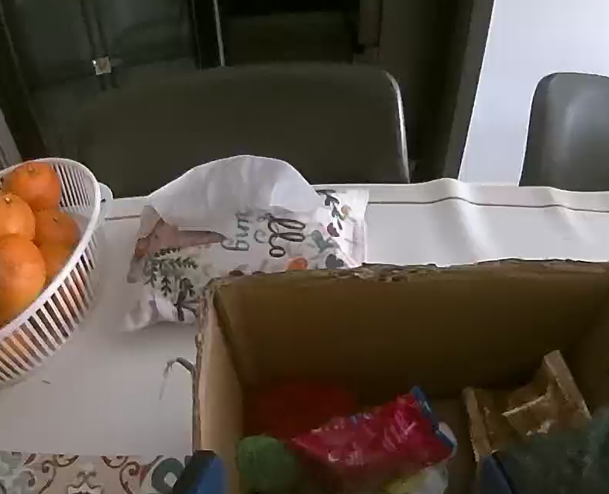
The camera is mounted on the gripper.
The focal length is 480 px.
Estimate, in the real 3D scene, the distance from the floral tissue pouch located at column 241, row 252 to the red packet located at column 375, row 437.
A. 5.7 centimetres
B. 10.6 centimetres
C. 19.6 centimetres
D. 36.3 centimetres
C

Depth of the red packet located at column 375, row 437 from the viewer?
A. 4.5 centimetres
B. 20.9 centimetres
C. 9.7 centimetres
B

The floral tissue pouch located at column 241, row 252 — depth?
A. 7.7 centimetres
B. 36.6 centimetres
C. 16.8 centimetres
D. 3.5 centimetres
B

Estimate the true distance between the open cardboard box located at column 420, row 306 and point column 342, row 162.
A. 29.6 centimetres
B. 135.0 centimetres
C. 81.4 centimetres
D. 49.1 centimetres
A

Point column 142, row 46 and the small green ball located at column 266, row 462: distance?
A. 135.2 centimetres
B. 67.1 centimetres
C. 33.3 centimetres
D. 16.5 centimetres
A

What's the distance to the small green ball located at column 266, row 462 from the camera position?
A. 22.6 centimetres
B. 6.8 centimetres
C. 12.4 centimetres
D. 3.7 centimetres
A

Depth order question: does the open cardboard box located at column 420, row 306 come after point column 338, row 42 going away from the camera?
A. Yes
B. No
B

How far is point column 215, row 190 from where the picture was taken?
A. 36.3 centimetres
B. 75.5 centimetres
A

